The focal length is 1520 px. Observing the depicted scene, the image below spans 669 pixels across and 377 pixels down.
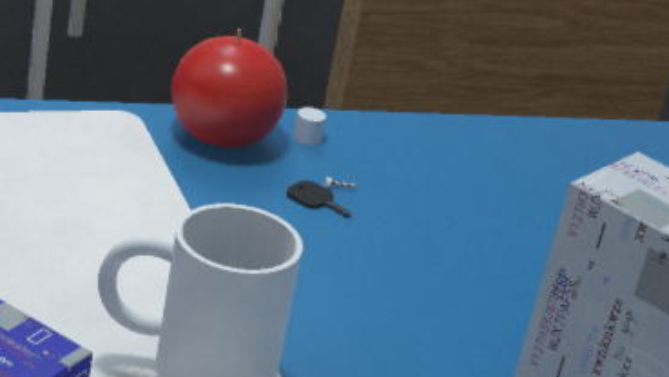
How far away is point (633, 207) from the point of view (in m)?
0.640

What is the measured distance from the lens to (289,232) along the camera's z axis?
79.8 centimetres

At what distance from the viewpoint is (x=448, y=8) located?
2389mm

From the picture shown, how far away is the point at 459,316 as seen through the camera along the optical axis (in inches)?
35.95

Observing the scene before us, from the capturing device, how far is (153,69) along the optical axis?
287.9 centimetres

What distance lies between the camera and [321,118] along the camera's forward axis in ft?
3.488

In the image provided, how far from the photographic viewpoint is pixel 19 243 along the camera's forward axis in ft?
2.923

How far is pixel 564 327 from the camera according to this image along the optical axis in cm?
67.3

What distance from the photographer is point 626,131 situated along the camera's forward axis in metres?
1.180
